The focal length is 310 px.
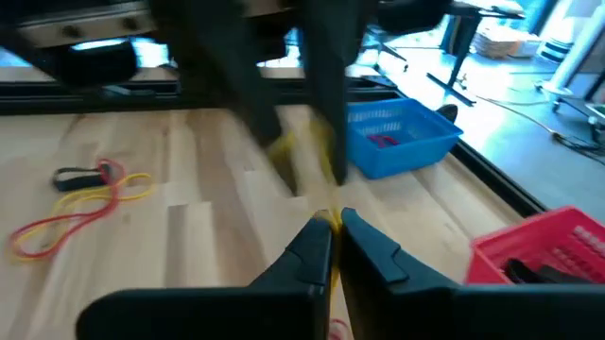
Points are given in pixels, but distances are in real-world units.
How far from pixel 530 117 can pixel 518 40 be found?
1.95m

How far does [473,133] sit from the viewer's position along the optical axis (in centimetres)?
240.4

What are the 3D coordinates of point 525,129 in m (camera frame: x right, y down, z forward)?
(1.816, -0.335, 2.547)

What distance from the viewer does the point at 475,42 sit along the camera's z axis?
3994 mm

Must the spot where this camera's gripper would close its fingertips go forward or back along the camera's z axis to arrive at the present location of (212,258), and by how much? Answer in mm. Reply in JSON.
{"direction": "forward", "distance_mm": 172}

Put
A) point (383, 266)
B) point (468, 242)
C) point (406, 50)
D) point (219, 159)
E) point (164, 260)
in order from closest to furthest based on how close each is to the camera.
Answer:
1. point (383, 266)
2. point (164, 260)
3. point (468, 242)
4. point (219, 159)
5. point (406, 50)

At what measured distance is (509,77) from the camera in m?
3.54

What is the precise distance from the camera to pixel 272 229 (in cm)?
31.6

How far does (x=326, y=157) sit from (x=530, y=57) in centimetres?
549.8

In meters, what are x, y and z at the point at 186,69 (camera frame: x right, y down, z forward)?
(-0.047, -0.039, 0.118)

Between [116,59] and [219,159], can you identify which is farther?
[219,159]

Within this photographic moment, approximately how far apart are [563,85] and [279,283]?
167.82 inches

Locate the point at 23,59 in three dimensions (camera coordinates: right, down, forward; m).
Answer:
(-0.100, -0.039, 0.107)

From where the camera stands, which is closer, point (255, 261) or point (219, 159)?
point (255, 261)

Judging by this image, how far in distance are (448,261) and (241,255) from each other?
206 mm

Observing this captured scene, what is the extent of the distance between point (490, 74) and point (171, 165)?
4113 millimetres

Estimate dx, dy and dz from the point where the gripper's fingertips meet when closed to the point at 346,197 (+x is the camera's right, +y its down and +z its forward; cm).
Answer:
(3.5, 1.5, 26.0)

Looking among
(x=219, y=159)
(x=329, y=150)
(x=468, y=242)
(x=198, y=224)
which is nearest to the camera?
(x=329, y=150)

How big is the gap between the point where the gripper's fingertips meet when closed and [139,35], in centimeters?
10.4

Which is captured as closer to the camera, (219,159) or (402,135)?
(219,159)

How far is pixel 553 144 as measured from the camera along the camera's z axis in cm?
238.4

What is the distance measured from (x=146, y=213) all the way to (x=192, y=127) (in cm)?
17.9

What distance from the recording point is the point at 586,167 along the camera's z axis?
2162 mm

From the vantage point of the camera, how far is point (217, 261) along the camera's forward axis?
0.28m

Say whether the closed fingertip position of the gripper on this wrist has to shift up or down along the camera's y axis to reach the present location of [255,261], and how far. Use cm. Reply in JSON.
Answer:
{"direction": "down", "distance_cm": 6.6}

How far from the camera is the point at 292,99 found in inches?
21.60

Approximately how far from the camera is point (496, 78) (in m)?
3.49
